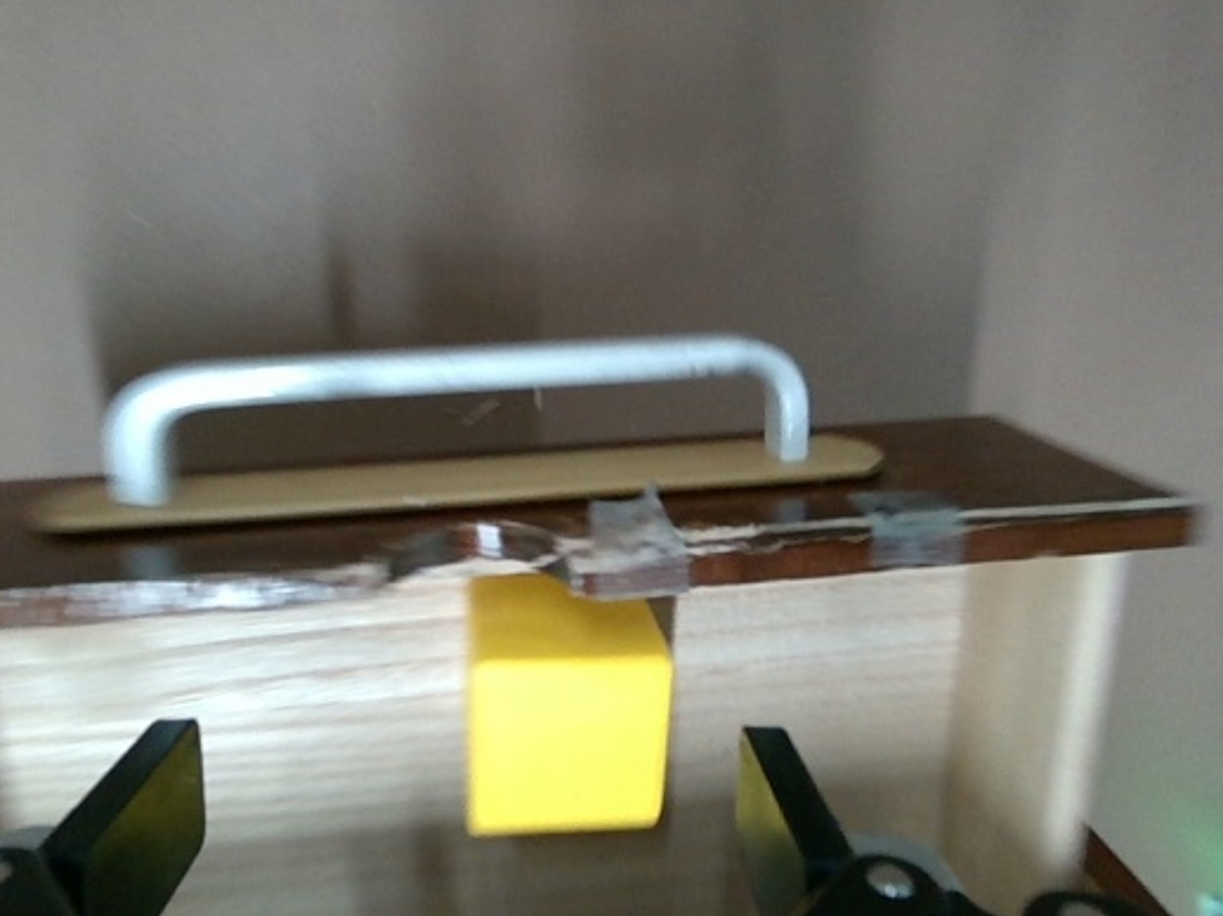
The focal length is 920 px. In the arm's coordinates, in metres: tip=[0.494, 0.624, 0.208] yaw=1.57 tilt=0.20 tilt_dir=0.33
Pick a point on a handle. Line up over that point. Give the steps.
Handle: pixel (452, 371)
Spot straight below the gripper: (476, 609)
Error right in the image ≈ -0.003 m
Error up in the image ≈ 0.060 m
Image right, in the arm's axes = (cos(yaw), sin(yaw)) = (cos(1.57), sin(1.57)) = (0.001, 1.000)
Image up, in the arm's axes = (-sin(yaw), cos(yaw)) = (-1.000, 0.001)
Move = error right × image right + error up × image up = -0.003 × (0.001, 1.000) + 0.060 × (-1.000, 0.001) = (-0.060, -0.003) m
New position = tip + move = (0.494, 0.624) + (-0.060, -0.003) = (0.434, 0.621) m
Distance to move = √((-0.060)² + (-0.003)²) = 0.060 m
Lined up before moving (within 0.02 m)? 0.060 ≥ 0.02, so no
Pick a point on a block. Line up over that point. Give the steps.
Block: pixel (567, 709)
Spot straight below the gripper: (476, 609)
Error right in the image ≈ 0.020 m
Error up in the image ≈ -0.019 m
Image right, in the arm's axes = (cos(yaw), sin(yaw)) = (cos(1.57), sin(1.57)) = (0.001, 1.000)
Image up, in the arm's axes = (-sin(yaw), cos(yaw)) = (-1.000, 0.001)
Move = error right × image right + error up × image up = 0.020 × (0.001, 1.000) + (-0.019) × (-1.000, 0.001) = (0.019, 0.020) m
New position = tip + move = (0.494, 0.624) + (0.019, 0.020) = (0.513, 0.644) m
Distance to move = √(0.019² + 0.020²) = 0.028 m
Lined up before moving (within 0.02 m)? 0.028 ≥ 0.02, so no
